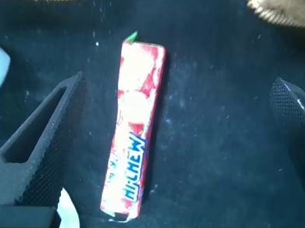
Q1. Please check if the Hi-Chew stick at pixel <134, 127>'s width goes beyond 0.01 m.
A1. Yes.

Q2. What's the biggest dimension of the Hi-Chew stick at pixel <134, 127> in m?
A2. Approx. 0.128 m.

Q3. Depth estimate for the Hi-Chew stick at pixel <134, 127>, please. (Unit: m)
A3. Approx. 0.175 m.

